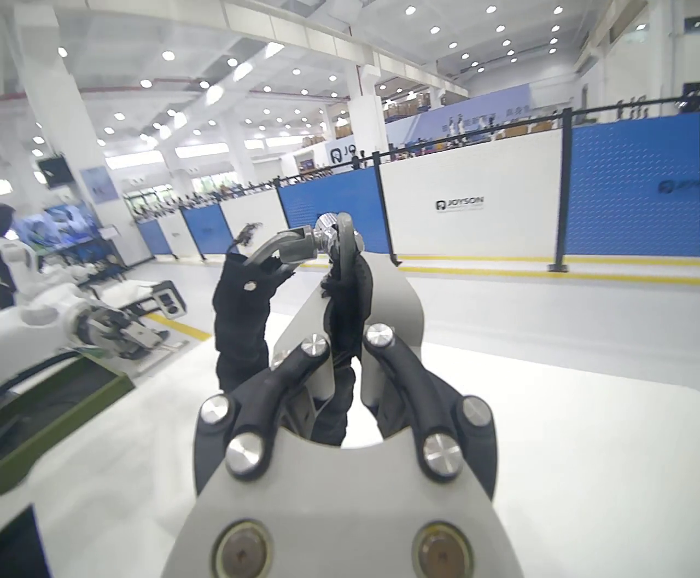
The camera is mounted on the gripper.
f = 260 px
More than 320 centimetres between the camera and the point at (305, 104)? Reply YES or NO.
YES
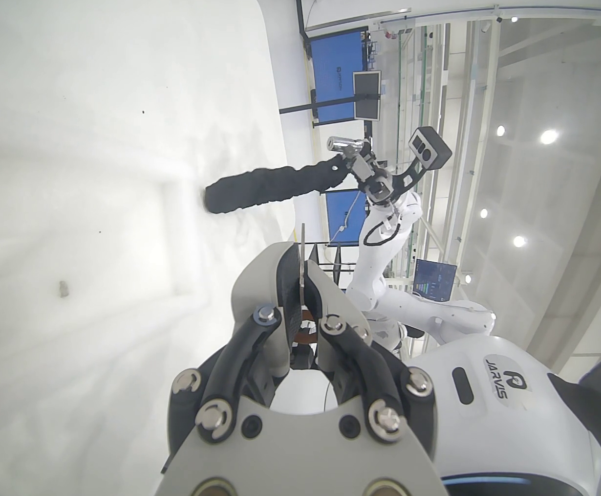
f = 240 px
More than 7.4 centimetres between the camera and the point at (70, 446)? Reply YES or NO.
YES
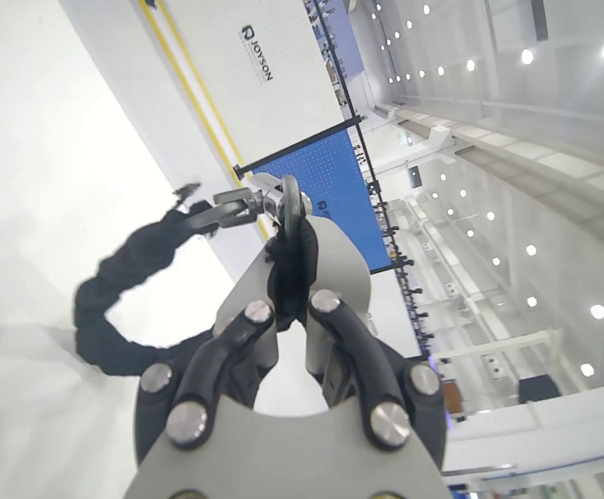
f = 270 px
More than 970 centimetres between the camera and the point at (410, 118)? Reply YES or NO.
NO
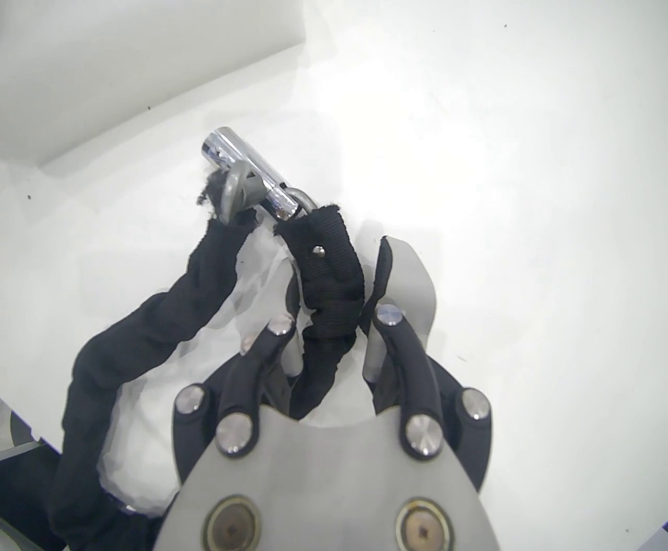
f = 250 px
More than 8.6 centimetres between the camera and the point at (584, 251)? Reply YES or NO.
YES
